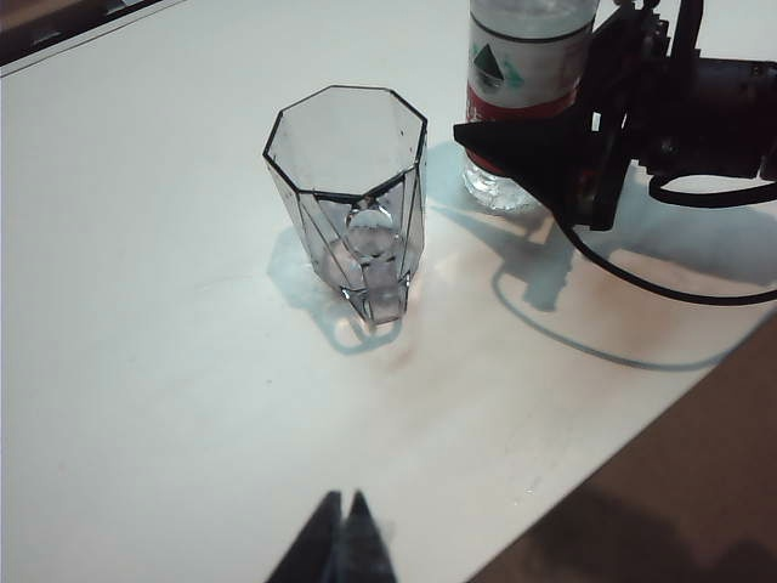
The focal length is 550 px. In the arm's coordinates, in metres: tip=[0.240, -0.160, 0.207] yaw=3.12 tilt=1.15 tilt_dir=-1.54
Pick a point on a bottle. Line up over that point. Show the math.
Bottle: at (526, 86)
Going straight down, the gripper lands: below the image
Error right in the image ≈ 0.063 m
Error up in the image ≈ 0.229 m
Image right, in the arm's axes = (cos(yaw), sin(yaw)) = (cos(3.12), sin(3.12)) = (-1.000, 0.022)
Image up, in the arm's axes = (-sin(yaw), cos(yaw)) = (-0.022, -1.000)
Move = error right · image right + error up · image up = 0.063 · (-1.000, 0.022) + 0.229 · (-0.022, -1.000) = (-0.068, -0.228) m
Goal = tip + move = (0.240, -0.160) + (-0.068, -0.228) = (0.172, -0.388) m
Distance to move = √((-0.068)² + (-0.228)²) = 0.238 m
Already lined up (within 0.02 m)? 0.238 ≥ 0.02, so no
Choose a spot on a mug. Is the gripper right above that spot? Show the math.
Mug: at (352, 202)
Going straight down, the gripper lands: below the image
Error right in the image ≈ -0.021 m
Error up in the image ≈ 0.153 m
Image right, in the arm's axes = (cos(yaw), sin(yaw)) = (cos(3.12), sin(3.12)) = (-1.000, 0.022)
Image up, in the arm's axes = (-sin(yaw), cos(yaw)) = (-0.022, -1.000)
Move = error right · image right + error up · image up = -0.021 · (-1.000, 0.022) + 0.153 · (-0.022, -1.000) = (0.018, -0.153) m
Goal = tip + move = (0.240, -0.160) + (0.018, -0.153) = (0.258, -0.313) m
Distance to move = √(0.018² + (-0.153)²) = 0.154 m
Lined up (within 0.02 m)? 0.154 ≥ 0.02, so no
